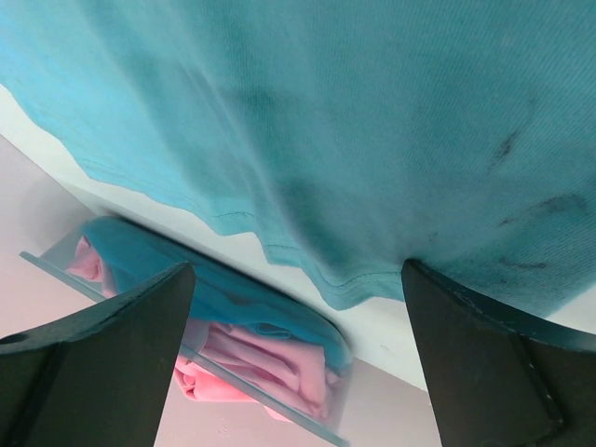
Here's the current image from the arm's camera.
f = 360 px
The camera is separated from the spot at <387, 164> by 10 centimetres.
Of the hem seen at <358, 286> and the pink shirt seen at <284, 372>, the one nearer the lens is the hem.
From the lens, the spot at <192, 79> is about 11 centimetres away.
